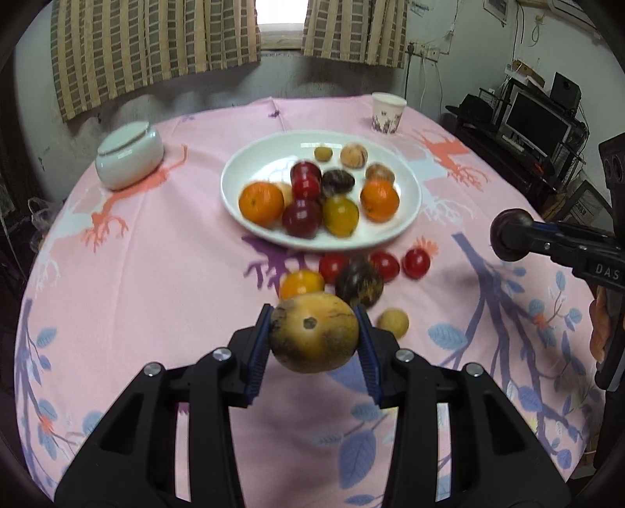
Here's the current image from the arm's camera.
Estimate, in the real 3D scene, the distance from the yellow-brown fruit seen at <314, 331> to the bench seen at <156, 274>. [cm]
Looks like 20.8cm.

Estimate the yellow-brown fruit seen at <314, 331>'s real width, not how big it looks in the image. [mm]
Around 38mm across.

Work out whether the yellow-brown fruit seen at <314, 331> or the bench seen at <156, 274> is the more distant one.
The bench is the more distant one.

